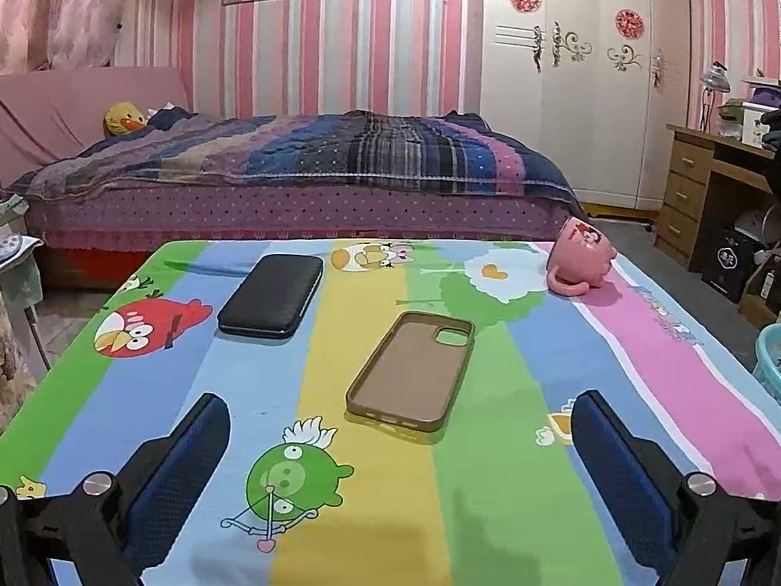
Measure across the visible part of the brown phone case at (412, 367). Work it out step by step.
Physical size: about 7.8 cm
Endpoints: (372, 353), (458, 384)
Apparent size = sqrt((458 - 372)^2 + (384 - 353)^2) = 91 px
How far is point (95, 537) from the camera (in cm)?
4.7
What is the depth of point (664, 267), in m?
1.871
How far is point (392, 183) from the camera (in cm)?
118.9
